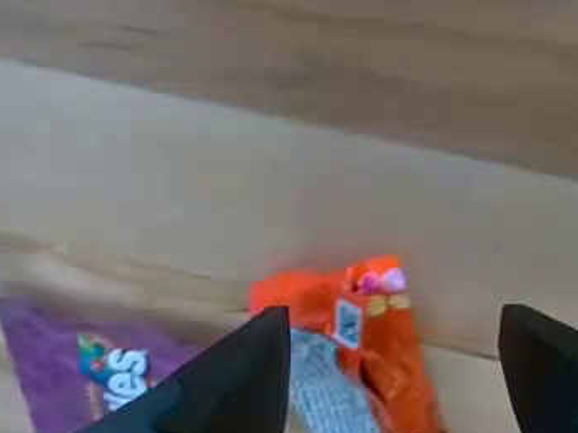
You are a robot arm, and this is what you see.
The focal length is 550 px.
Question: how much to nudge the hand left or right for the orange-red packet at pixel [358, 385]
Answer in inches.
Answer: It's 0.4 in left.

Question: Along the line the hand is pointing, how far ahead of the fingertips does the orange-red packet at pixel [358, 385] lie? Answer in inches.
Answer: Around 0.5 in forward.

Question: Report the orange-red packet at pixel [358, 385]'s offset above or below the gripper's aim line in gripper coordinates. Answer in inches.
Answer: Move the gripper 0.9 in down.

